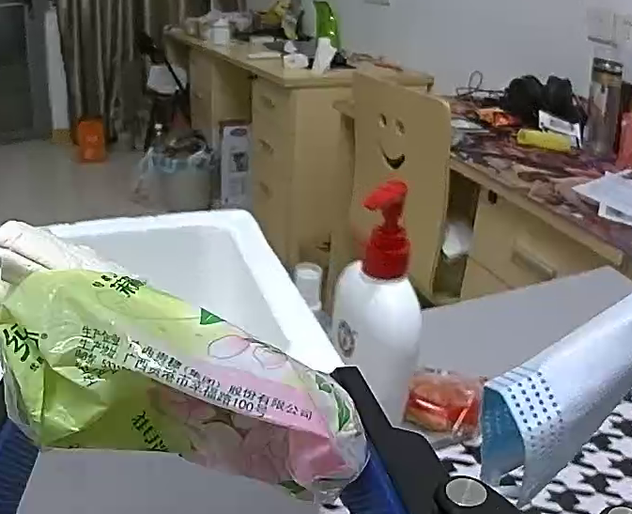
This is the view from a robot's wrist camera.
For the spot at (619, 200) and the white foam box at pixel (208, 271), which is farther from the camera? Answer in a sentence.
Of the pair the spot at (619, 200) and the white foam box at pixel (208, 271), the one farther out is the spot at (619, 200).
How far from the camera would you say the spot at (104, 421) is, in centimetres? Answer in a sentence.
The spot at (104, 421) appears at a camera distance of 8.1 centimetres.
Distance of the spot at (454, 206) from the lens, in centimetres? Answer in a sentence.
From the viewpoint of this photo, the spot at (454, 206) is 120.0 centimetres away.
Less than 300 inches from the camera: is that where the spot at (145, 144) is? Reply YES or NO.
YES.
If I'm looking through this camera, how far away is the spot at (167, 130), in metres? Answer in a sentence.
Along the camera's viewing axis, the spot at (167, 130) is 2.889 metres out.
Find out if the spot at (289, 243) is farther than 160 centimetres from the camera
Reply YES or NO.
YES.
